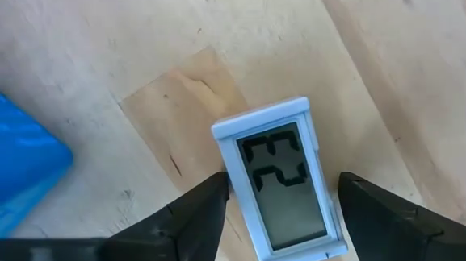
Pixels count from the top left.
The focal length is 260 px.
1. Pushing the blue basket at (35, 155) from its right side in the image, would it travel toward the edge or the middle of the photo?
the edge
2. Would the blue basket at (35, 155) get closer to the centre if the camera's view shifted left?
yes
